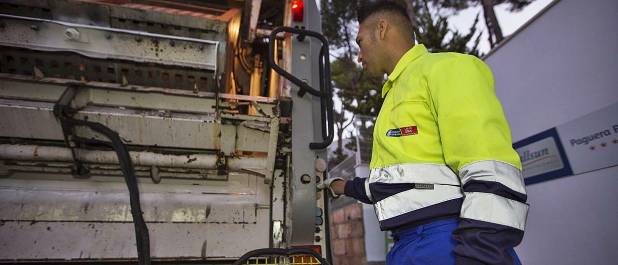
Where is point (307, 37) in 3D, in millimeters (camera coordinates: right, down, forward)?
(-8, -603, 2207)

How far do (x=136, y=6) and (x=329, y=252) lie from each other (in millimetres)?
1780

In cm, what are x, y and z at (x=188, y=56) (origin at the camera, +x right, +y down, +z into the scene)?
(-66, -42, 190)

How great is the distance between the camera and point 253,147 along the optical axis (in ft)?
6.75

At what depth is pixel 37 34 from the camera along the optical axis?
172 cm

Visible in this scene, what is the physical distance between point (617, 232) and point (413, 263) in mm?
2251

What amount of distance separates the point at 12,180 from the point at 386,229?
2027 mm

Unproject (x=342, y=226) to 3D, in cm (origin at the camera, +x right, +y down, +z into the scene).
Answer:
(76, 213, 786)

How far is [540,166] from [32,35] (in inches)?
153

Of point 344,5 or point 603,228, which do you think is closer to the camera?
point 603,228

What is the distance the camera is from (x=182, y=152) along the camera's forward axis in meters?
2.01

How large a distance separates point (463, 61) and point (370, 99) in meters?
9.33

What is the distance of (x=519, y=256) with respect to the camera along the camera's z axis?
132 inches

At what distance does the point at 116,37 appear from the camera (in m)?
1.83

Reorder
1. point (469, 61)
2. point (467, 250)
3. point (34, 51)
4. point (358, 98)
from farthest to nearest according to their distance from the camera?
1. point (358, 98)
2. point (34, 51)
3. point (469, 61)
4. point (467, 250)

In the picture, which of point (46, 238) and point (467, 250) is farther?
point (46, 238)

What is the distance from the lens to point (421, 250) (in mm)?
1075

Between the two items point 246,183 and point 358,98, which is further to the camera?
point 358,98

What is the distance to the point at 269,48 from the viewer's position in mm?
1966

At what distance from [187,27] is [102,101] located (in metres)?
0.62

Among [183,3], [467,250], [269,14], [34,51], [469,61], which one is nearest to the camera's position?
[467,250]

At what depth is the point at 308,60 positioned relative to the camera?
213 cm

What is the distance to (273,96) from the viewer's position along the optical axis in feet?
8.72
